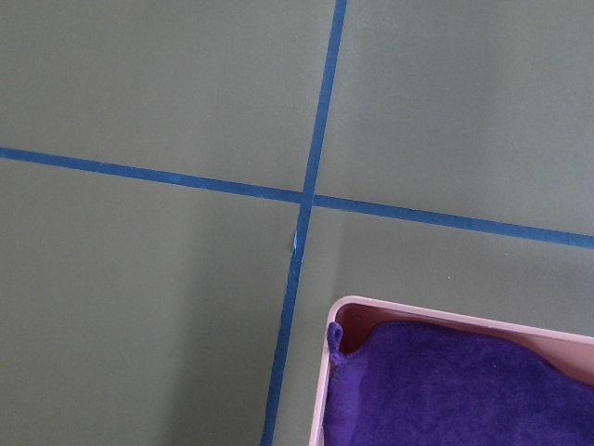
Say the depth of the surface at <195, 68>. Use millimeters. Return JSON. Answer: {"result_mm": 401}
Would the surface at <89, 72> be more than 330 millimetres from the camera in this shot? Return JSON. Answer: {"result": true}
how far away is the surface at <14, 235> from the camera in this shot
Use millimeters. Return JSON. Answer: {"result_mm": 396}
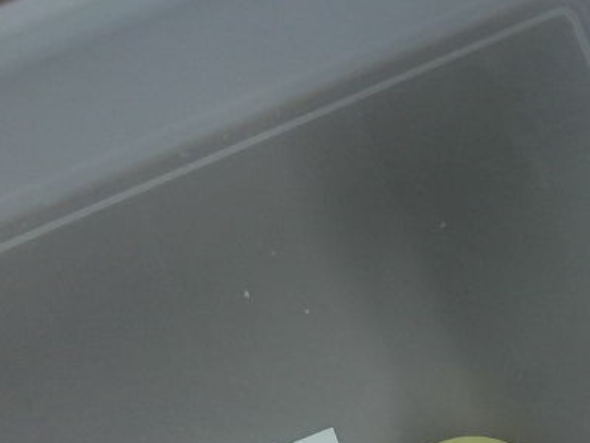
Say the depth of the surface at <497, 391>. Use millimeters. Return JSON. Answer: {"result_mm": 215}
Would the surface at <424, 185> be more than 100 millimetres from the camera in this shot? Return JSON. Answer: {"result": true}
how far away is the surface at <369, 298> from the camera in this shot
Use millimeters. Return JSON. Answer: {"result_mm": 217}
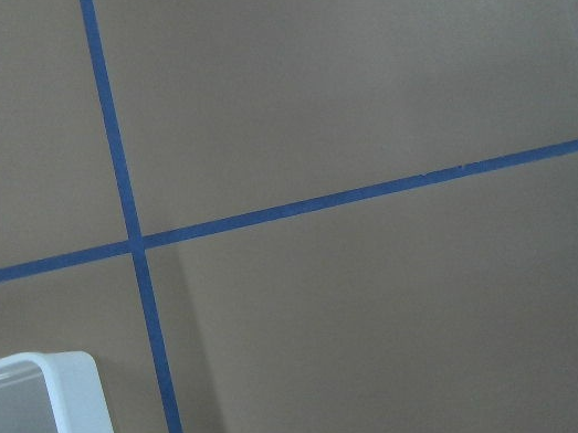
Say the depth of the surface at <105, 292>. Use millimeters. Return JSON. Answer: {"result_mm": 390}
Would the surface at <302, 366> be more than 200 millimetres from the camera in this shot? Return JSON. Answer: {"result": true}
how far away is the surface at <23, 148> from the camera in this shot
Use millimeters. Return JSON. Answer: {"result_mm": 402}
